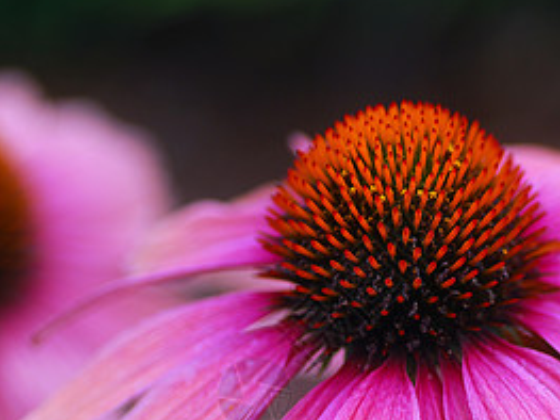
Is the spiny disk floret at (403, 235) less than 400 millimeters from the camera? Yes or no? yes
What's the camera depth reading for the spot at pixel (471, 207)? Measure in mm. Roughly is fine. about 198 millimeters
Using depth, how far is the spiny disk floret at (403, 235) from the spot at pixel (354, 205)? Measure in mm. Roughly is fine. about 8 millimeters
